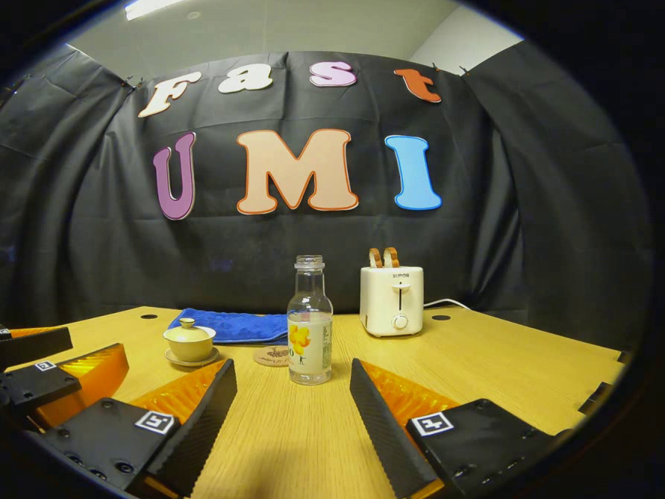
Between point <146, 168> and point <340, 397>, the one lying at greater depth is point <146, 168>.
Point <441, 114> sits 75.4 cm from the camera.
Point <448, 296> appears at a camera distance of 73.3 cm.
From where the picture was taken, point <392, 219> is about 71.8 cm away.
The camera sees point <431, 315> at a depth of 66.9 cm.
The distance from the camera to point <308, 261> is 30.8 cm.
